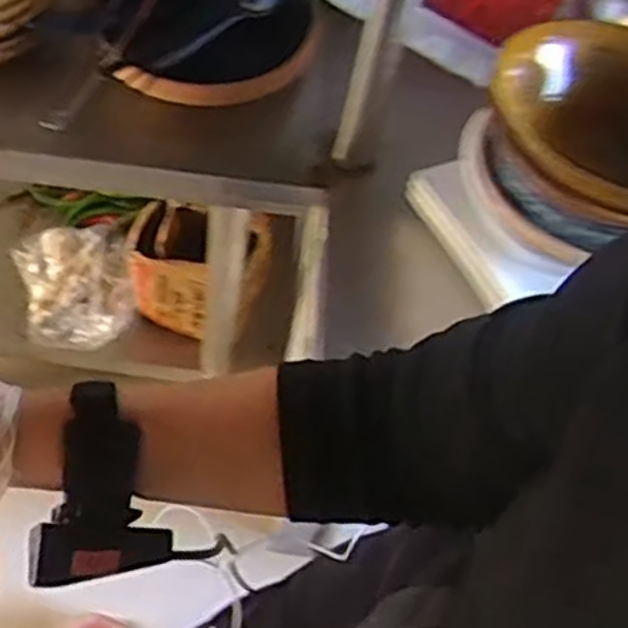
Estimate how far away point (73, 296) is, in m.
1.307
